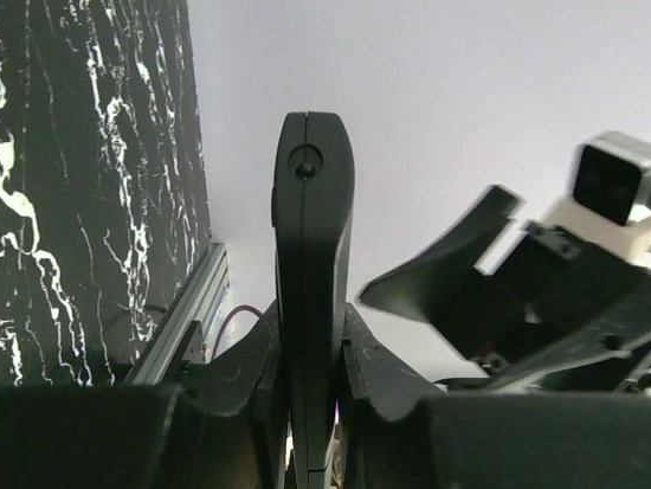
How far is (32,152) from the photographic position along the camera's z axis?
257mm

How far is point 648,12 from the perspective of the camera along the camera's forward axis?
2.046ft

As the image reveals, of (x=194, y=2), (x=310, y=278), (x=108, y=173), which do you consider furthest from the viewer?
(x=194, y=2)

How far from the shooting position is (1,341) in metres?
0.230

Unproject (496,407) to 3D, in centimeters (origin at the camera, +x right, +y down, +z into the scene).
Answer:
(1.3, 1.2, 3.4)

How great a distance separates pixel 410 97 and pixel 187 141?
0.322m

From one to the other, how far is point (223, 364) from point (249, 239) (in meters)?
0.675

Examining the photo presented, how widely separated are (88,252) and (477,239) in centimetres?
25.8

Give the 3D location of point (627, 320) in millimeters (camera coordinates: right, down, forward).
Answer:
(142, 36, 217)

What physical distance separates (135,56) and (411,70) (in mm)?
391

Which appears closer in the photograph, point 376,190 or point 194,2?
point 194,2

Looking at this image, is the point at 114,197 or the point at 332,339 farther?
the point at 114,197

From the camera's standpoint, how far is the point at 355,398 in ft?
0.247

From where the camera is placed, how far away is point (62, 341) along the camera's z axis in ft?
0.933

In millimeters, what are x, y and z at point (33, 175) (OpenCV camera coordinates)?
(-166, -39, 258)

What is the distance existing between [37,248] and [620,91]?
0.748 meters

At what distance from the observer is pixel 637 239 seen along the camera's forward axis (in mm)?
258

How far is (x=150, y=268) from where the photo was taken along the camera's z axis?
1.433 ft

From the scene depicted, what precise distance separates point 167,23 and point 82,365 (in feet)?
1.190

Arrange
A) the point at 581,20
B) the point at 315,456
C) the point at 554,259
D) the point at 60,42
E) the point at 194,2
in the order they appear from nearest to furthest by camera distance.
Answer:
the point at 315,456, the point at 554,259, the point at 60,42, the point at 194,2, the point at 581,20

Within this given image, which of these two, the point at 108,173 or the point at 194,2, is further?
the point at 194,2

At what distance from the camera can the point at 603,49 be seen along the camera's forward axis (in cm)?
64.2

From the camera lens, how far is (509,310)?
26.7 centimetres
